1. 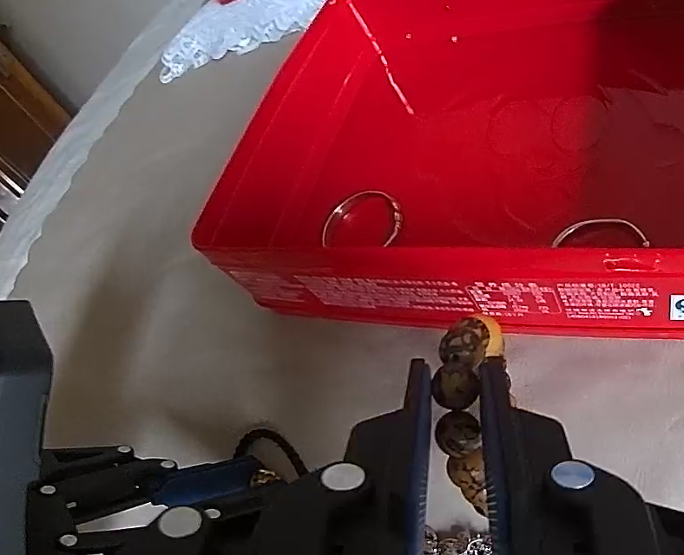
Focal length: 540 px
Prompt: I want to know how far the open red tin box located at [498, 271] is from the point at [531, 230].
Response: 79 mm

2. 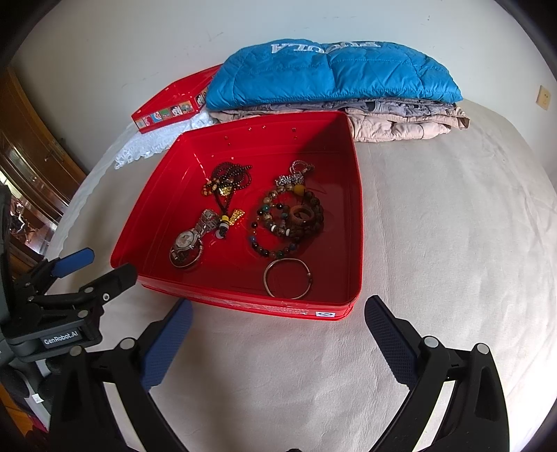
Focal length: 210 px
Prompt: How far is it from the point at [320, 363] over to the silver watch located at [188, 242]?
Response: 192 mm

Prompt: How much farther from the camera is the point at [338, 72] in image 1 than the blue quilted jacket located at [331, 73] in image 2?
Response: 95 mm

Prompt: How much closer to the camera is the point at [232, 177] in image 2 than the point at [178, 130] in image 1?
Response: 213 mm

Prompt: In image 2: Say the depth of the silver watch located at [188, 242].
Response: 237 mm

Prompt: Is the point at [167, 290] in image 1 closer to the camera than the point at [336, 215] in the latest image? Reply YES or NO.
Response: NO

